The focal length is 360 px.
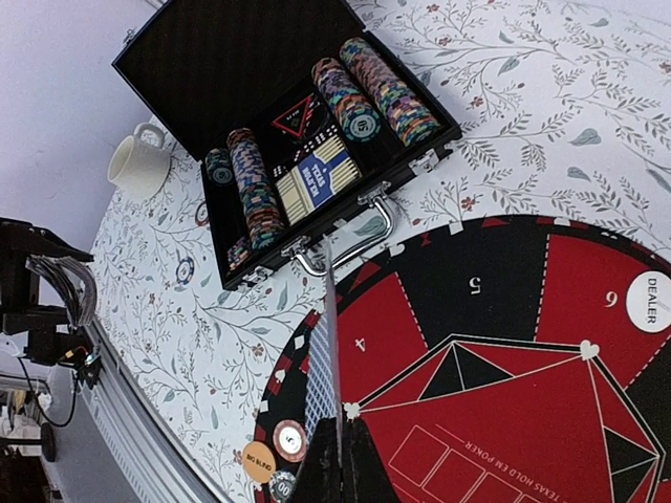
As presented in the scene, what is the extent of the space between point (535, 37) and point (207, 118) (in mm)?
429

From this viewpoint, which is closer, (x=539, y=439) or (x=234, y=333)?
(x=539, y=439)

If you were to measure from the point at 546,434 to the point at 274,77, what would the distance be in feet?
1.606

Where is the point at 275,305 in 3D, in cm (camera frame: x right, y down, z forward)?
(-6.7, 6.1, 38.0)

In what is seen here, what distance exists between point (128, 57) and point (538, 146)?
0.522 metres

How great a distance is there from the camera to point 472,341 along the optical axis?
26.8 centimetres

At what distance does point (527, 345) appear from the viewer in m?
0.245

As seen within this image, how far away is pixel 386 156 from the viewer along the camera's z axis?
352 mm

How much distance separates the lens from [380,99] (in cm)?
33.3

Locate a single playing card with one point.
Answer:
(327, 347)

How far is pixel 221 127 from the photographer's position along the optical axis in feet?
1.508

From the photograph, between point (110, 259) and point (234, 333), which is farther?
point (110, 259)

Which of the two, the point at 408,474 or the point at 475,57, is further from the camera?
the point at 475,57

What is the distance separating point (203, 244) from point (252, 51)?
270mm

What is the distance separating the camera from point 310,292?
1.188 feet

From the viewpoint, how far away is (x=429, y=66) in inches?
14.34

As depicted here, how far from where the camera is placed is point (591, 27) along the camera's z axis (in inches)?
10.67

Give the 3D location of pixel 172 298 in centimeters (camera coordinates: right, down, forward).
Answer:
(-24.0, 7.1, 48.1)
